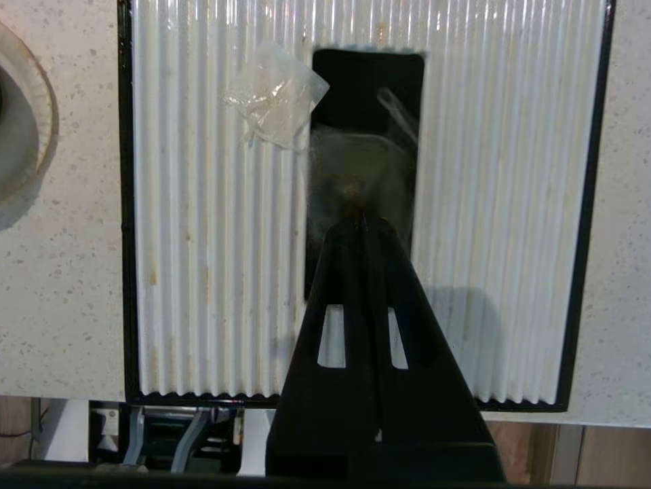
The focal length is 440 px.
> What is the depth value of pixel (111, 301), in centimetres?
27.6
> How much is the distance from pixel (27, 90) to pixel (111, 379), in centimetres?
18.5
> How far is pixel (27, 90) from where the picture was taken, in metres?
0.259
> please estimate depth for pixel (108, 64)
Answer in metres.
0.261
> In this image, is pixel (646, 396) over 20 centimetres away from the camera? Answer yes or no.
Yes
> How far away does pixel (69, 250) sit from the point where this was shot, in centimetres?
27.2
